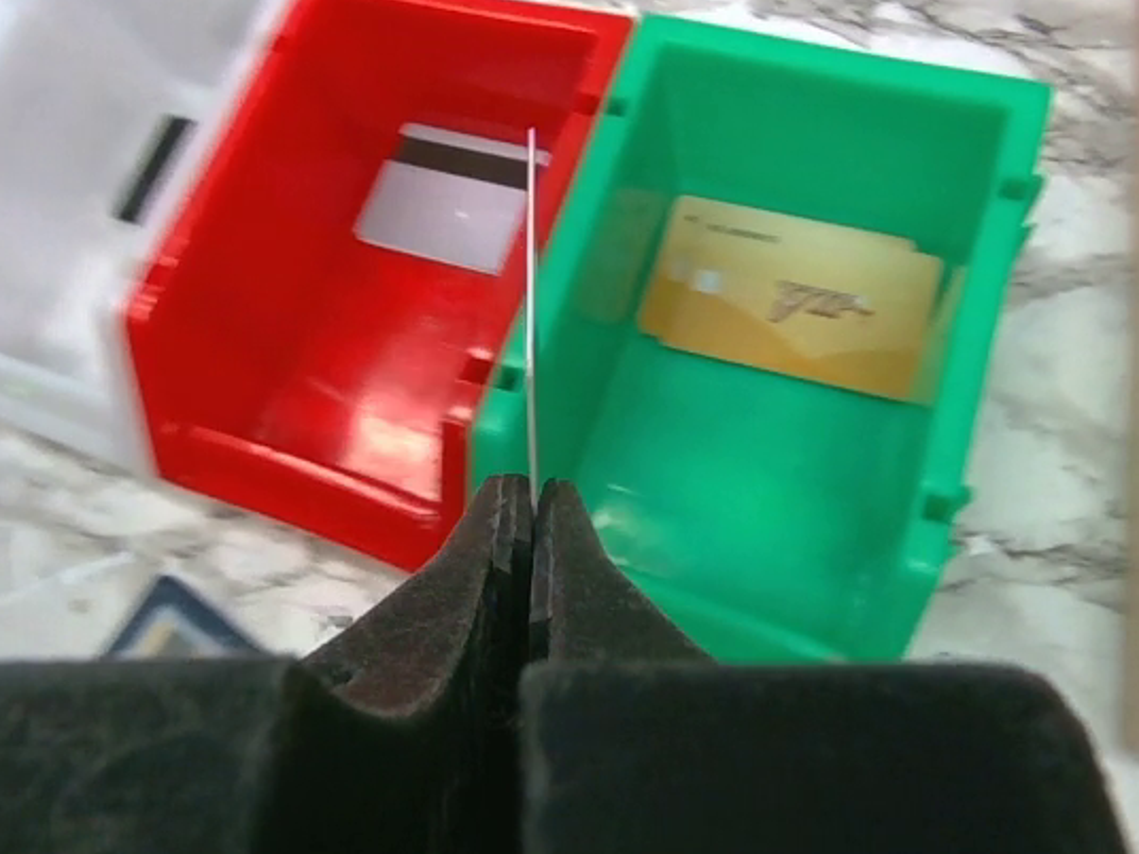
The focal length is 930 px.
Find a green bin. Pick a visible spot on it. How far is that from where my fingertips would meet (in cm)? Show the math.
Where the fingertips would meet: pixel (537, 499), depth ~ 14.9 cm
Green bin: pixel (774, 491), depth ~ 30.0 cm
Forward = object depth - fingertip depth = 30.0 - 14.9 = 15.1 cm
Right of the fingertips ~ 7.2 cm
Down from the fingertips ~ 1.7 cm
Total distance = sqrt(forward**2 + right**2 + down**2) = sqrt(15.1**2 + 7.2**2 + 1.7**2) = 16.8 cm
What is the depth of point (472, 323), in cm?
34.2
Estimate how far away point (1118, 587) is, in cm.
27.3
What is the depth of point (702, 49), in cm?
27.1
